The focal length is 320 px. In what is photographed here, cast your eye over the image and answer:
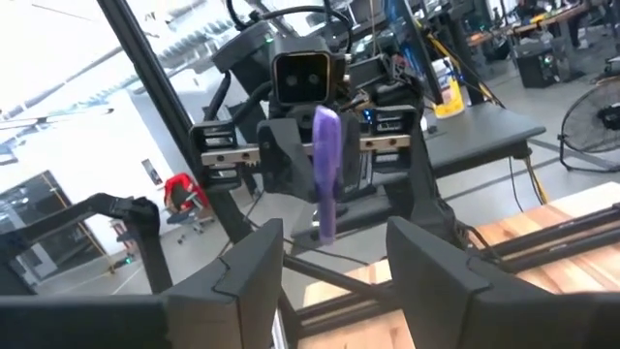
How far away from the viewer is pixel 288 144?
8.78 inches

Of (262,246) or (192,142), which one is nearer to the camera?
(262,246)

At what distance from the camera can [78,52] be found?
4.152 m

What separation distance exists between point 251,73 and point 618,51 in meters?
5.361

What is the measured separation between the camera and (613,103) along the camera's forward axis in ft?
6.579

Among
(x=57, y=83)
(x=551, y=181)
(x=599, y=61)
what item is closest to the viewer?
(x=551, y=181)

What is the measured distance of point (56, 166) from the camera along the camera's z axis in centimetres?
459.2

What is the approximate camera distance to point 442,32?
1.158 metres

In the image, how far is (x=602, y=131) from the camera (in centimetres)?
209.4

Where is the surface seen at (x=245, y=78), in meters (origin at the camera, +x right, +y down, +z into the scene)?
(-0.060, -0.096, 0.305)

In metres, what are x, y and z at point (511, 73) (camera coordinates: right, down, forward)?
(3.558, -1.801, 5.406)

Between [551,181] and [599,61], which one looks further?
[599,61]

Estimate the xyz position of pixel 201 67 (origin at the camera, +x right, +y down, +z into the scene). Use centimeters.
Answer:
(-163.6, -170.3, 486.8)

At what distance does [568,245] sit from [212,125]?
662 millimetres

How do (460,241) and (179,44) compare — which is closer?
(460,241)

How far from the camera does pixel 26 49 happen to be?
400.2 cm

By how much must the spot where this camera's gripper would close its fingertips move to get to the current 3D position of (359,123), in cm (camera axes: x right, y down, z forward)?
(3.4, -6.4, 15.7)

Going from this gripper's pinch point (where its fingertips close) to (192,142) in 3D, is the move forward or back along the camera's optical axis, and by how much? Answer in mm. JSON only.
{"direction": "forward", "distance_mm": 133}

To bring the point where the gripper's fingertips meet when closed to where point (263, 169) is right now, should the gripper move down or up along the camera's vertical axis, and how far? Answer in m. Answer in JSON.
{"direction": "up", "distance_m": 0.025}

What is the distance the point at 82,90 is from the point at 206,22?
2.008 meters

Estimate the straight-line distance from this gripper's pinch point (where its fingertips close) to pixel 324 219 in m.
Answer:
0.085

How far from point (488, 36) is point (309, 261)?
6.164 m

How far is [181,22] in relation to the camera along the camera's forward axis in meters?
4.452

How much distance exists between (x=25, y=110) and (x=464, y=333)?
229.22 inches

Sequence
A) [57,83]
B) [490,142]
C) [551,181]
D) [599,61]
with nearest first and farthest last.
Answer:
1. [490,142]
2. [551,181]
3. [599,61]
4. [57,83]

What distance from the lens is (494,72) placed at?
5586 mm

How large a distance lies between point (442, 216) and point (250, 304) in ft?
1.849
